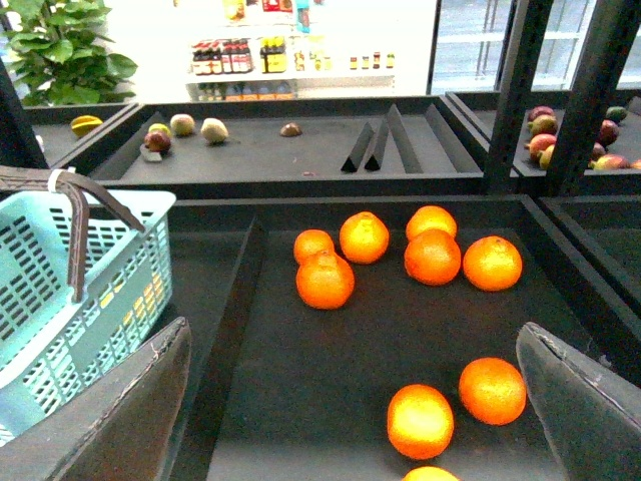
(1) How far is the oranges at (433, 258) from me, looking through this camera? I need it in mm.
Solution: 685 mm
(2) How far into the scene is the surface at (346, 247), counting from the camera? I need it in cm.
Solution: 76.9 cm
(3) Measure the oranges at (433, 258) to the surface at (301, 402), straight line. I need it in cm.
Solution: 32.3 cm
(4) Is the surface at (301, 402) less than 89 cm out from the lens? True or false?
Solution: True
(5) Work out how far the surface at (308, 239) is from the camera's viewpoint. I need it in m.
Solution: 0.761 m
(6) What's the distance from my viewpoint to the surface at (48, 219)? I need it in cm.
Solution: 65.7 cm
